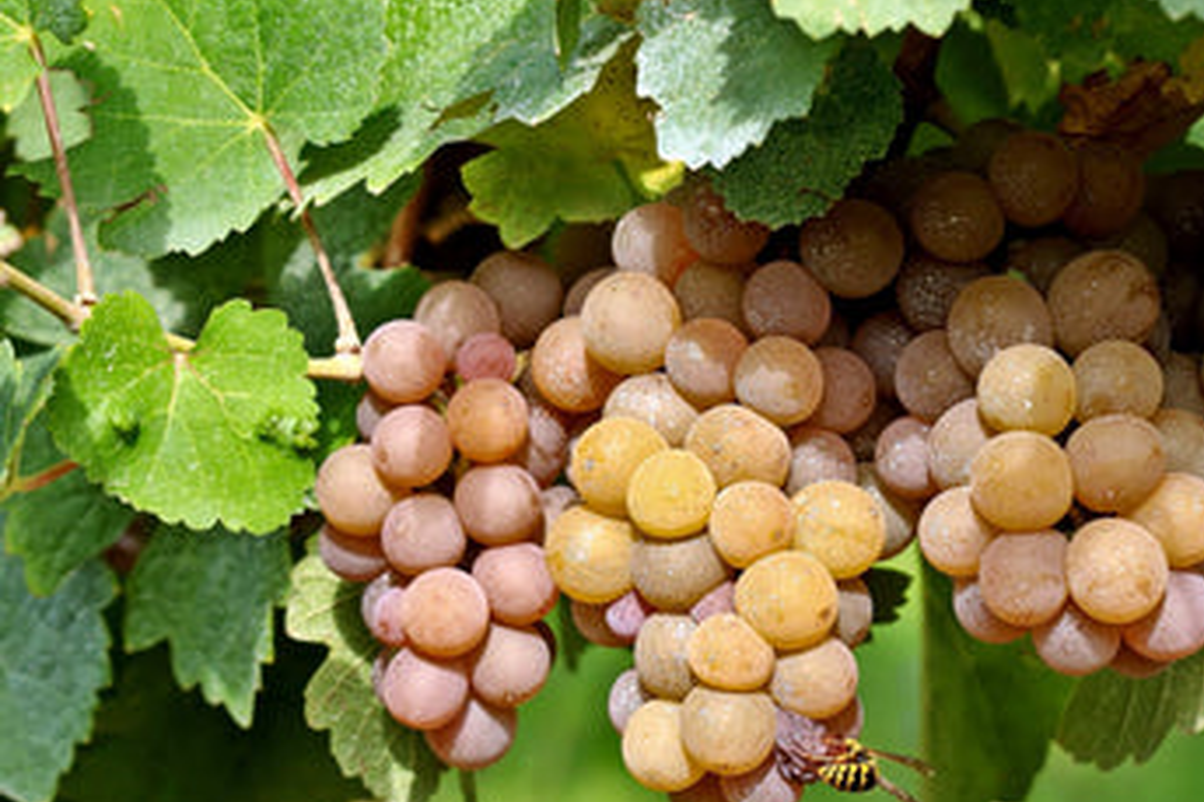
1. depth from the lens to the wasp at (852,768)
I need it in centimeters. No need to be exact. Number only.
42
